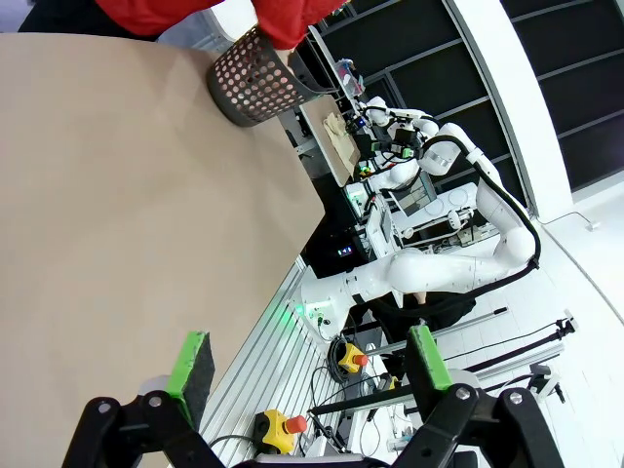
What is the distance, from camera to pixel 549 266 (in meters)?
3.255

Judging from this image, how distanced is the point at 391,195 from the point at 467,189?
71.0 cm

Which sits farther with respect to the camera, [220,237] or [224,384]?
[224,384]

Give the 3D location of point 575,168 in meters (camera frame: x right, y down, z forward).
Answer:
(3.571, -0.962, 3.771)

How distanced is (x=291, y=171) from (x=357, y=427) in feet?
2.689

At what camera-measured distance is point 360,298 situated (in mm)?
1052

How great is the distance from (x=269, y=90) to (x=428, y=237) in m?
4.518

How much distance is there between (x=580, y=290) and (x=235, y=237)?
346.9 centimetres

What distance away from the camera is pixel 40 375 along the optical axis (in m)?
0.251

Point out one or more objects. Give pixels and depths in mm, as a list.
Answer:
- basket (253, 87): 747 mm

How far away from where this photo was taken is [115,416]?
8.6 centimetres

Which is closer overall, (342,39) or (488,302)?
(488,302)

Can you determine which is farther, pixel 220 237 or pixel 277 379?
pixel 277 379

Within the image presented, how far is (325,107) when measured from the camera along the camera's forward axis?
7.678 feet

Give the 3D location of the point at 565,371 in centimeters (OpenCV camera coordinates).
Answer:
(200.3, 104.2, 213.2)

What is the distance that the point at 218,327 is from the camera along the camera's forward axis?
0.523 m

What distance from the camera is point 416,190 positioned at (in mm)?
2915

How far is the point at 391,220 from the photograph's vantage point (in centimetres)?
283.3
